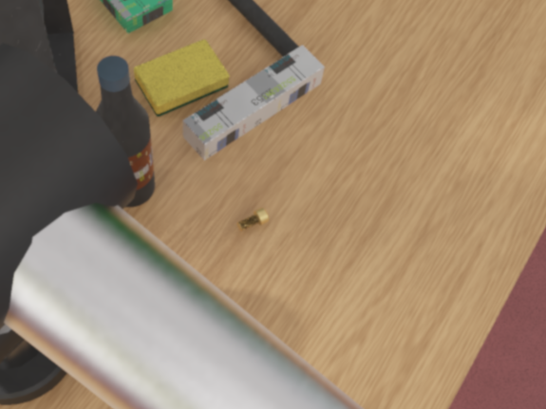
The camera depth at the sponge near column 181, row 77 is 985 mm.
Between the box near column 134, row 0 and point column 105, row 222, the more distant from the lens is the box near column 134, row 0.
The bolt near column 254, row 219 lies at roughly 917 mm from the camera.
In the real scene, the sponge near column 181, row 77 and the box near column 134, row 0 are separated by 139 mm, point to point.
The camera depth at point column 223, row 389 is 374 mm.
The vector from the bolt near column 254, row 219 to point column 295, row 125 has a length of 152 mm.
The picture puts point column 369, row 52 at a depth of 1062 mm.
